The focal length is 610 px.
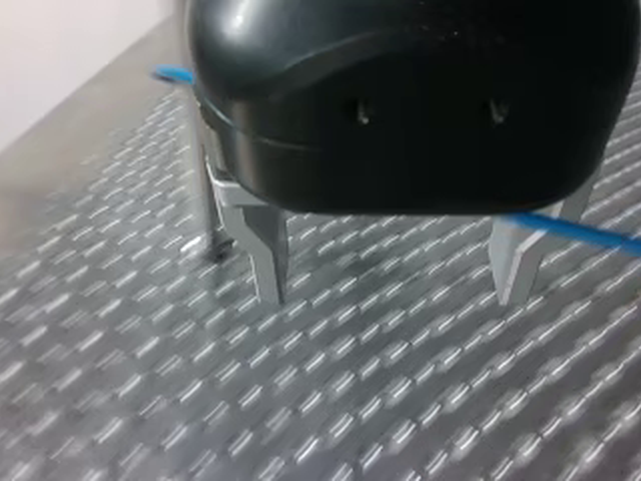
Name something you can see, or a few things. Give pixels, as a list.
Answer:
- thin upright post (207, 207)

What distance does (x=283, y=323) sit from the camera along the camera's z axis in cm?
23.6

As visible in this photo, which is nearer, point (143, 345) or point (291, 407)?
point (291, 407)

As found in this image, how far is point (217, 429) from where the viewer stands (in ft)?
0.62

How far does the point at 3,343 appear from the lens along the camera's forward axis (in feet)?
0.72

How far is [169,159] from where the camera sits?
352 millimetres

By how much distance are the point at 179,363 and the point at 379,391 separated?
71 millimetres

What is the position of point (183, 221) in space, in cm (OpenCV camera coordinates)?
(-6.6, -0.9, 29.6)

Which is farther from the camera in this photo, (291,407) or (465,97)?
(291,407)

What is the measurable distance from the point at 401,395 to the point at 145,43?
44.0 cm

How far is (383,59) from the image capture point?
74 mm

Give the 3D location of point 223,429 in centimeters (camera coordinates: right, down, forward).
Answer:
(-3.0, 5.9, 19.1)

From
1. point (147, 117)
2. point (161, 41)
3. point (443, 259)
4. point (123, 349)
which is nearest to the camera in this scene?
point (123, 349)

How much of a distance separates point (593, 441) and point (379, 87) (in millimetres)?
165

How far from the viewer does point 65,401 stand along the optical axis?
0.20 metres

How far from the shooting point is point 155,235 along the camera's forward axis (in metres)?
0.28

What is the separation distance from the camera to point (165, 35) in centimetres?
56.3

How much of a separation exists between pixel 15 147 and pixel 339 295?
0.22 m
